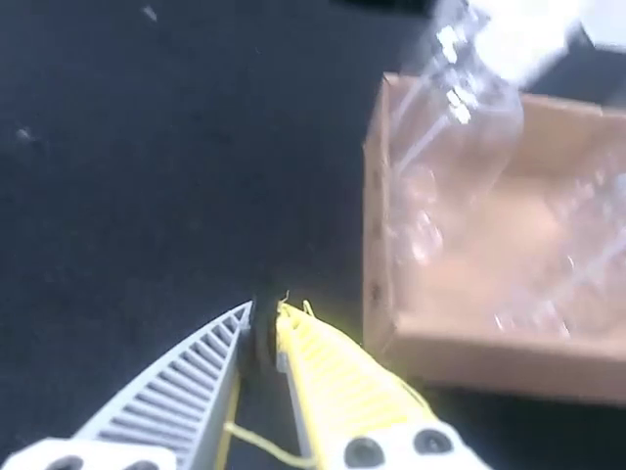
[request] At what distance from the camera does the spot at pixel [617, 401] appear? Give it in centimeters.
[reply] ~19.6 cm.
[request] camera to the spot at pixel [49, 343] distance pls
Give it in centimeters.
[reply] ~18.5 cm.
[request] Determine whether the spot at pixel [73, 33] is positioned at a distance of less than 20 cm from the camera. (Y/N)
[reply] N.
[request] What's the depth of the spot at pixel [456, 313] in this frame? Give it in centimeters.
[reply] ~21.5 cm.
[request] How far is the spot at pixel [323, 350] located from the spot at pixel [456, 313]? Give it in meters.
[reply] ~0.132 m.
